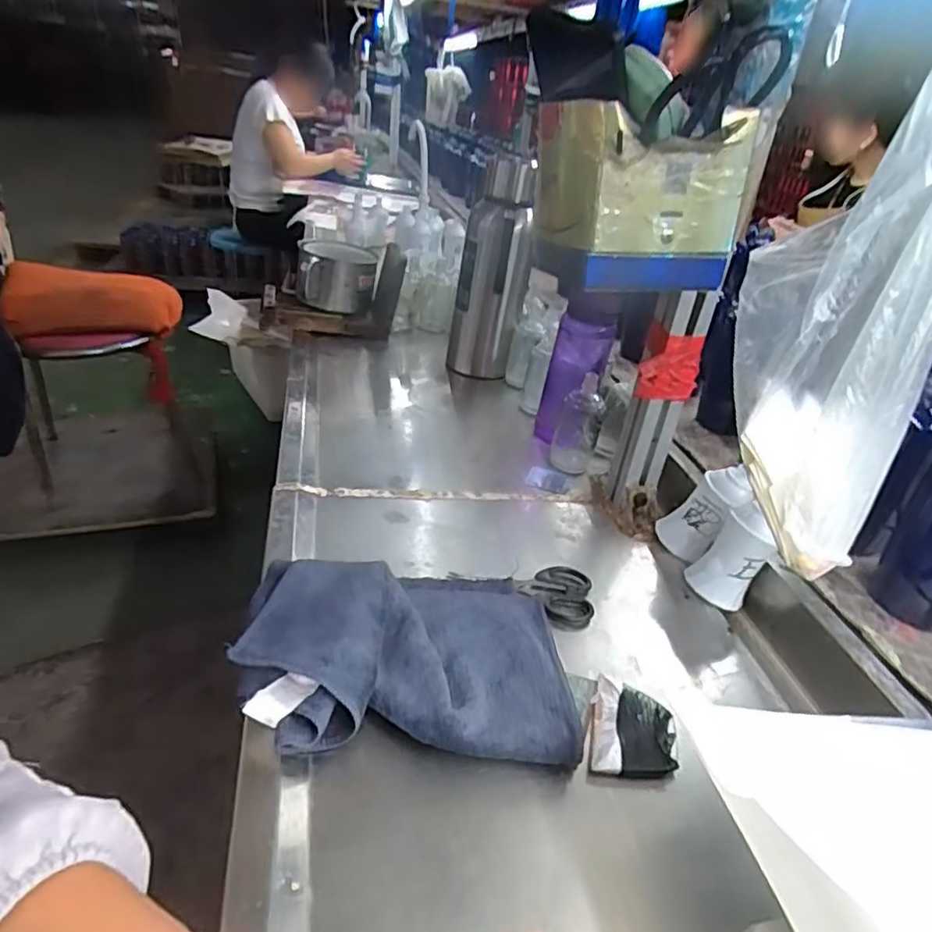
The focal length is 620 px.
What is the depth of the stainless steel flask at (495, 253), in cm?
94.2
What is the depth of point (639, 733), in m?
0.451
